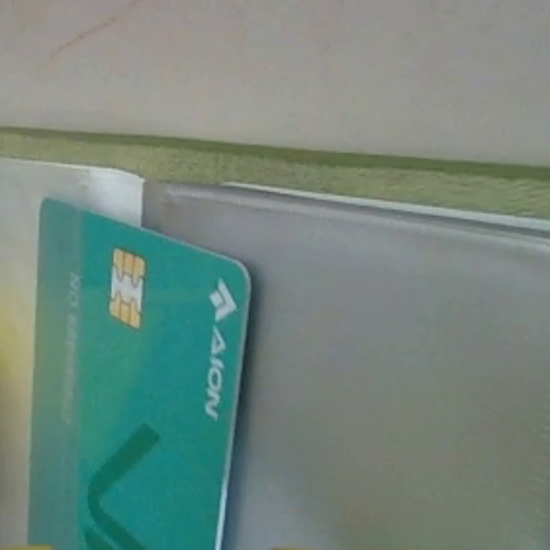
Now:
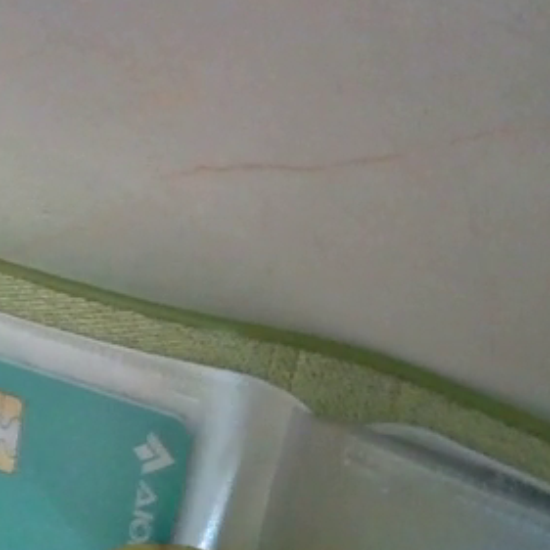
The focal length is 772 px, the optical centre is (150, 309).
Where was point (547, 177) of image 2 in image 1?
out of view
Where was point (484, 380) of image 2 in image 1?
[218, 128]
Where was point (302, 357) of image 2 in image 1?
[115, 148]
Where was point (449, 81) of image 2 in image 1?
out of view
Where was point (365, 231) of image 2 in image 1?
[141, 53]
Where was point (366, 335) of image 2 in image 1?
[156, 125]
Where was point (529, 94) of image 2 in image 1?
out of view
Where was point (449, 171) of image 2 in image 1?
out of view
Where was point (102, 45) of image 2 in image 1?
out of view
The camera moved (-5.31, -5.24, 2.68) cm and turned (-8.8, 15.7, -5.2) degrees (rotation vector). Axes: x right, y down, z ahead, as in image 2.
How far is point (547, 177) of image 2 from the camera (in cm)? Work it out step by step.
Same point in image 1: out of view, so can't triangulate
Estimated depth ≈ 7.4 cm
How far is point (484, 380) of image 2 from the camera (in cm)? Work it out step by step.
Same point in image 1: (218, 128)
Lens distortion: small
Corrected for the turn = (218, 128) rotated by (8.8, -15.7, 5.2) degrees = (26, -9)
Shift in x = 26 - 484 = -458 px
Pixels from centre = 26 - 150 = -124 px
Depth = (focal length * move right - pixels from centre * move ahead) / shift = (772 * (-5.31) - (-124) * 2.68) / (-458) = (-4099.32 - (-332.32)) / (-458) = -3767 / (-458) = 8.2 cm
